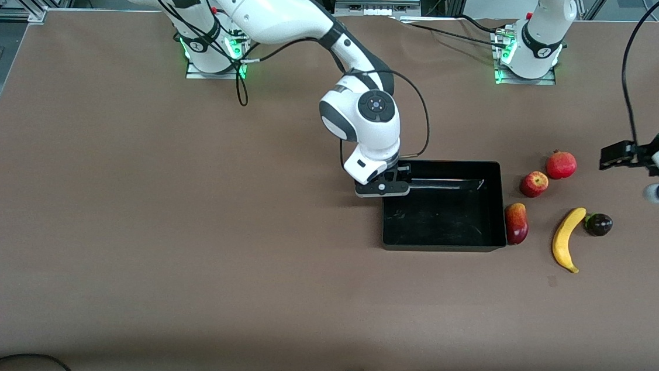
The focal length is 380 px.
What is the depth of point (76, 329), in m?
1.001
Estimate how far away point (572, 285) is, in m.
1.041
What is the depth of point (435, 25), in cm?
131.4
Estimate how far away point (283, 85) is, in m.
1.258
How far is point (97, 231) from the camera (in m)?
1.090
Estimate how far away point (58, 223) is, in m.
1.099
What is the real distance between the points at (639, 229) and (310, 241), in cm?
94.2
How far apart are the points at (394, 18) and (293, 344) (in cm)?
108.7
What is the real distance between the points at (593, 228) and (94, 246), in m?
1.406
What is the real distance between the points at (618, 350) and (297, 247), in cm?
88.9
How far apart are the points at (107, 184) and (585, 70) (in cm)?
155.3
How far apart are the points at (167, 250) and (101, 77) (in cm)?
66.3
